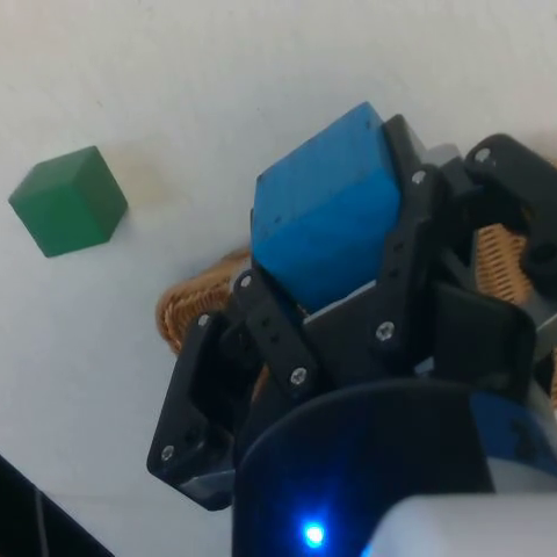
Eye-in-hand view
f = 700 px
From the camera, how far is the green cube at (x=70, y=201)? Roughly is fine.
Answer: 45 centimeters
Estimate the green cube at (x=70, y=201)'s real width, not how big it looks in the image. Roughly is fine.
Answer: 7 centimeters
